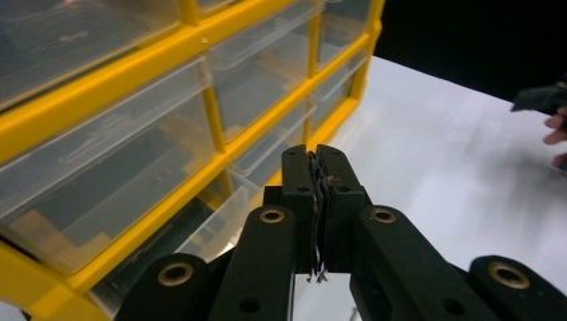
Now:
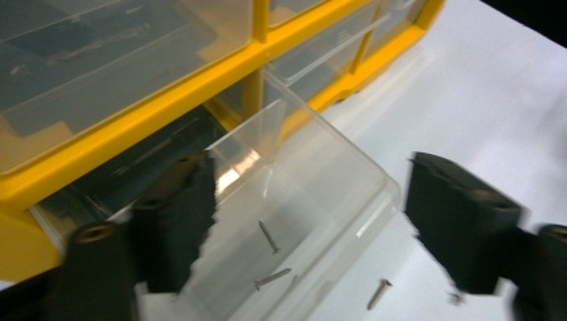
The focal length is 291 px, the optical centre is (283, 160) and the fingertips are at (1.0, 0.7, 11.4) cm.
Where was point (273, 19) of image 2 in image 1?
[227, 136]
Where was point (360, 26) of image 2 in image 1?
[295, 119]
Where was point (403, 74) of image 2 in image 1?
[349, 135]
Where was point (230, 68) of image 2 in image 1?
[205, 174]
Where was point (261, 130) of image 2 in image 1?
[237, 207]
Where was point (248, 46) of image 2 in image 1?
[213, 158]
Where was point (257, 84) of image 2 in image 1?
[227, 178]
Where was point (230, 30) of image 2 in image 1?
[201, 149]
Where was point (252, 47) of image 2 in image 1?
[216, 158]
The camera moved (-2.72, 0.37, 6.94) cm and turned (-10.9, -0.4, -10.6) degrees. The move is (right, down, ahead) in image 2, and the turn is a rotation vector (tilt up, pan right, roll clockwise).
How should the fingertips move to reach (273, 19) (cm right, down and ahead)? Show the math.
In image 1: (227, 136)
Lens distortion: small
Without the rotation = (227, 136) rotated by (10.9, 0.4, 10.6) degrees = (238, 69)
Disparity in y = 69 − 19 = 50 px
Pixels from centre = 69 − 160 = -91 px
Depth = (focal length × move down − pixels from centre × move ahead) ÷ disparity = (291 × 0.37 − (-91) × 6.94) ÷ 50 = (107.67 − (-631.54)) ÷ 50 = 739.21 ÷ 50 = 14.8 cm
Right of the camera = (x − centre x) × depth ÷ focal length = (273 − 283) × 14.8 ÷ 291 = -0.5 cm
Down from the camera = (y − centre y) × depth ÷ focal length = (19 − 160) × 14.8 ÷ 291 = -7.2 cm
Offset = (right, down, depth) − fingertips = (-0.5, -7.2, 14.8) − (1.0, 0.7, 11.4) = (-1.5, -7.9, 3.4) cm
Would closing now pinch that exact spot? no
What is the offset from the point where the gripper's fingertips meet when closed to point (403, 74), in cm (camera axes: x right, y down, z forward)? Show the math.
In image 1: (349, 135)
Lens distortion: small
Without the rotation = (349, 135) rotated by (10.9, 0.4, 10.6) degrees = (362, 91)
Disparity in x = 362 − 403 = -41 px
Pixels from centre = 362 − 283 = 79 px
Depth = (focal length × move right − pixels from centre × move ahead) ÷ disparity = (291 × (-2.72) − 79 × 6.94) ÷ (-41) = (-791.52 − 548.26) ÷ (-41) = -1339.78 ÷ (-41) = 32.7 cm
Right of the camera = (x − centre x) × depth ÷ focal length = (403 − 283) × 32.7 ÷ 291 = 13.5 cm
Down from the camera = (y − centre y) × depth ÷ focal length = (74 − 160) × 32.7 ÷ 291 = -9.7 cm
Offset = (right, down, depth) − fingertips = (13.5, -9.7, 32.7) − (1.0, 0.7, 11.4) = (12.5, -10.4, 21.3) cm
Would closing now pinch that exact spot? no
